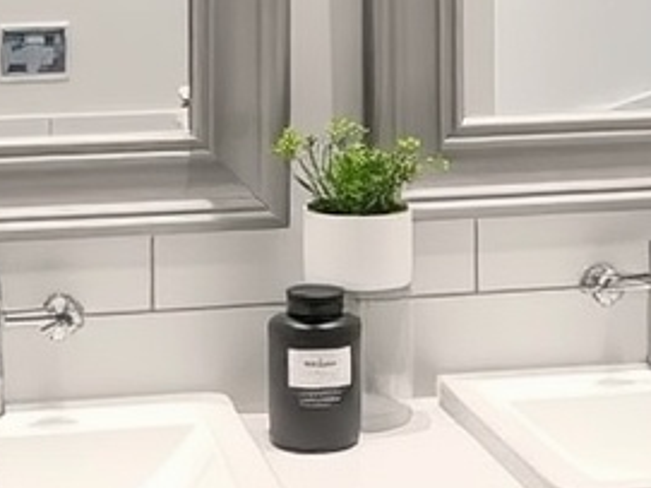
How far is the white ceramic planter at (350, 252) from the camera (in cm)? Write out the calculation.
Edge pixels: (302, 252), (413, 252)
True span ~ 10.5 cm
Span in the image = 413 - 302 = 111 px
Focal length ~ 2000 px
Depth = focal length * true span / span in the image = 2000 * 10.5 / 111 = 189.2 cm
